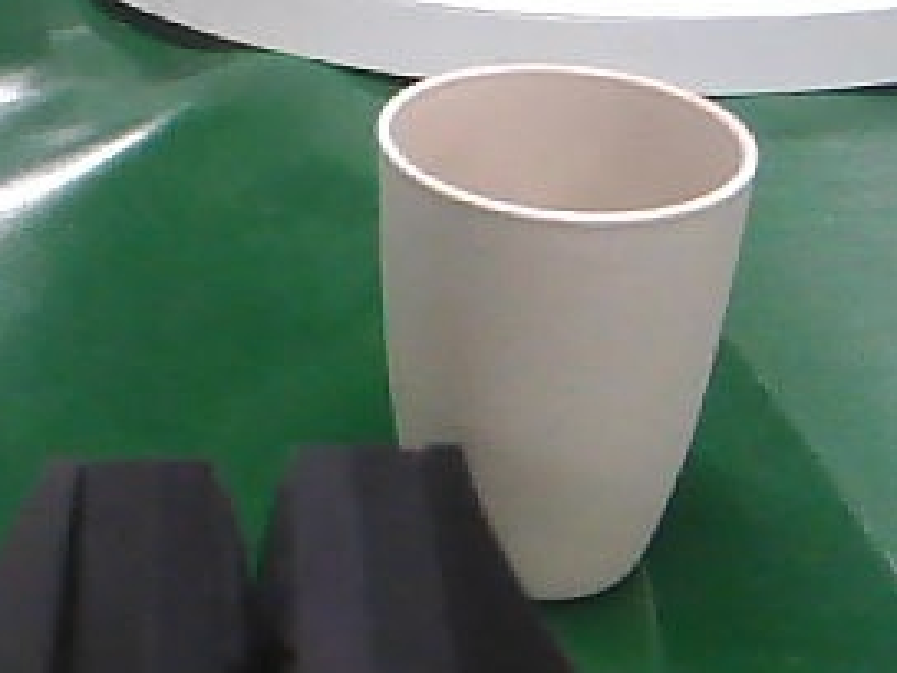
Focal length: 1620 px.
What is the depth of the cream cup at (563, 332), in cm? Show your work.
Physical size ~ 6.9 cm
Endpoints: (385, 294), (714, 364)
Size in pixels = sqrt((714 - 385)**2 + (364 - 294)**2) = 336 px
Distance from the camera = focal length * physical size / size in pixels = 1620 * 6.9 / 336 = 33.3 cm
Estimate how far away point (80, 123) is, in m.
0.588
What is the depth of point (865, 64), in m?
0.599
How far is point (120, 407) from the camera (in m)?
0.424
